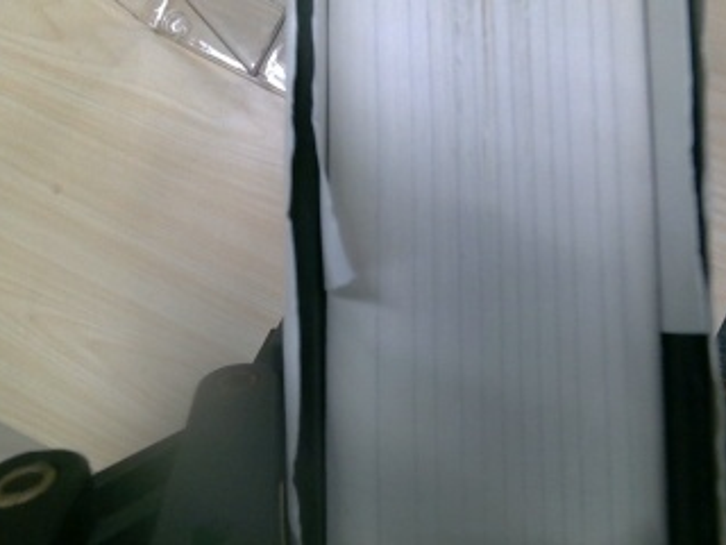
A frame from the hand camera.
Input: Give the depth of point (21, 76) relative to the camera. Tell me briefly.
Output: 32.4 cm.
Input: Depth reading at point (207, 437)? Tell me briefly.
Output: 6.8 cm, roughly.
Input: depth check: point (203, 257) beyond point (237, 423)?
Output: yes
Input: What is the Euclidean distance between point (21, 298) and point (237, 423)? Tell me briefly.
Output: About 32.4 cm, straight-line.
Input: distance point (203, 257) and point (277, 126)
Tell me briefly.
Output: approx 9.2 cm
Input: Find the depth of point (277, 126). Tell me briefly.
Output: Point (277, 126) sits about 30.0 cm away.
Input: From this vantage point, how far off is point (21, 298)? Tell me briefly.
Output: 32.7 cm.
